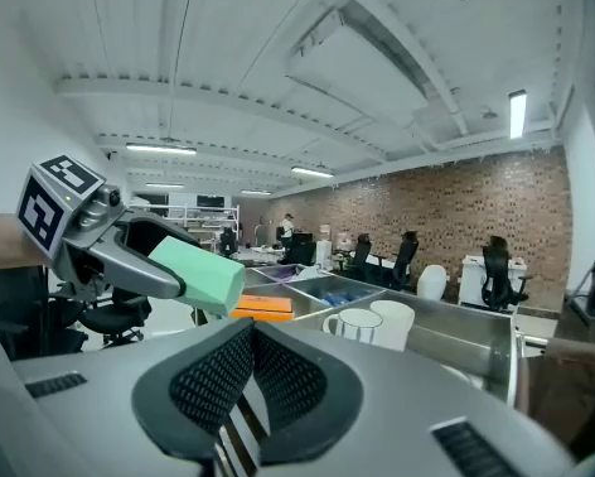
**Question:** For my depth test, please say which of the cup at x=198, y=269 and the mugs at x=362, y=323 is the farther object. Answer in a sentence.
**Answer:** Between the cup at x=198, y=269 and the mugs at x=362, y=323, the greater distance from the camera belongs to the mugs.

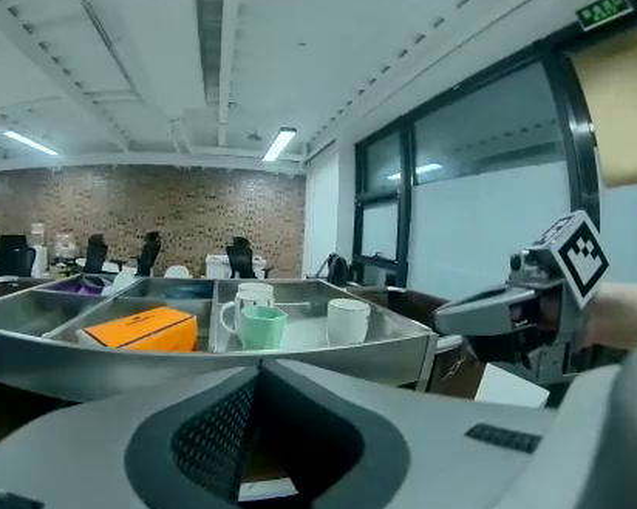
**Question:** For my depth test, please say which of the cup at x=265, y=328 and the surface at x=200, y=229 is the farther object. Answer in a sentence.
**Answer:** Between the cup at x=265, y=328 and the surface at x=200, y=229, the greater distance from the camera belongs to the surface at x=200, y=229.

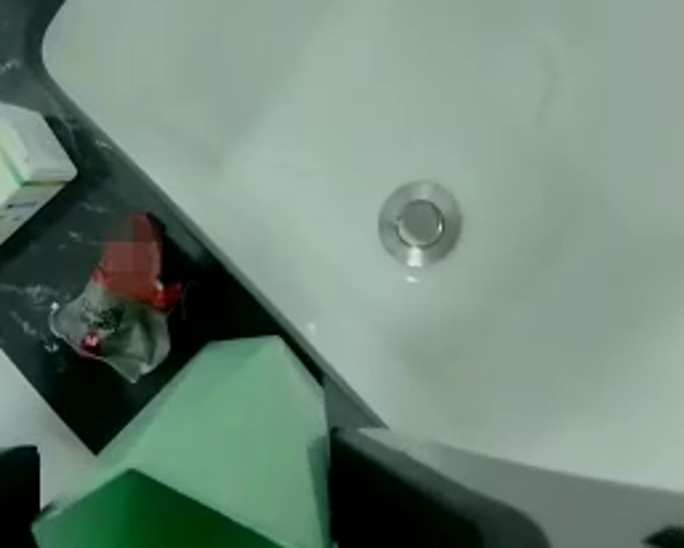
**Question:** For my depth test, please say which of the surface at x=9, y=464 and the sink at x=528, y=25 is the farther object. Answer in a sentence.
**Answer:** Between the surface at x=9, y=464 and the sink at x=528, y=25, the greater distance from the camera belongs to the sink at x=528, y=25.

